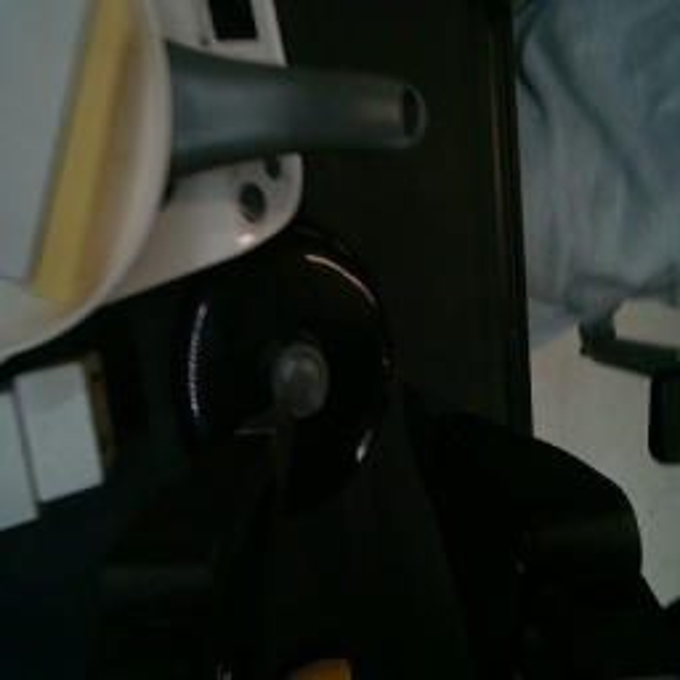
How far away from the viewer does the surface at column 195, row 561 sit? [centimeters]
Maybe 7.0 cm.

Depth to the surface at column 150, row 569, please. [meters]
0.069 m from the camera.

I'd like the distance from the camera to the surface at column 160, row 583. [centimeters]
The depth is 6.9 cm.

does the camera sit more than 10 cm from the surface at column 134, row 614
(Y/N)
N.

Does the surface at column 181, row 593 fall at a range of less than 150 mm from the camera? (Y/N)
Y.

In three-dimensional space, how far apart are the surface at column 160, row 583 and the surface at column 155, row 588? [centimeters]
Around 0.1 cm.

